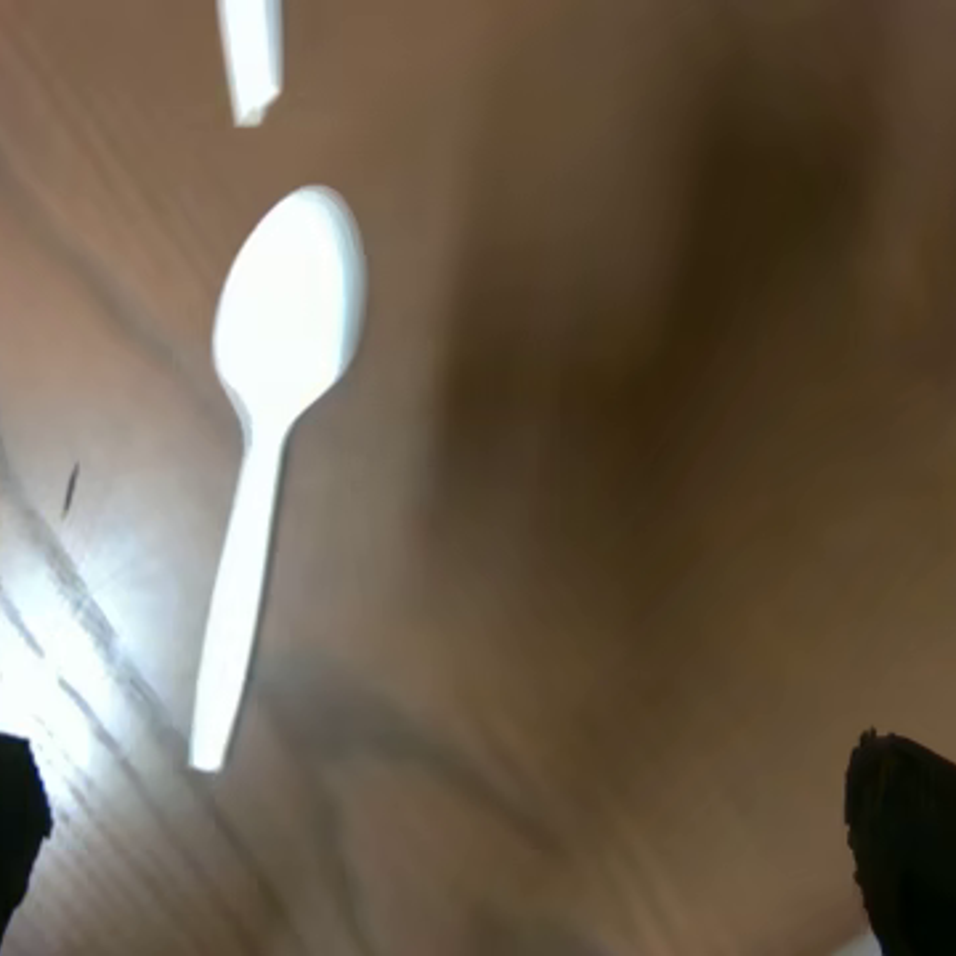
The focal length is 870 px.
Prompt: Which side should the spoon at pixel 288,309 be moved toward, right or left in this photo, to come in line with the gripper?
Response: Right

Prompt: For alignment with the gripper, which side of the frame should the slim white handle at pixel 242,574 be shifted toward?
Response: Right

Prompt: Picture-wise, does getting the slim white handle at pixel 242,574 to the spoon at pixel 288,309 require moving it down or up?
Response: Up

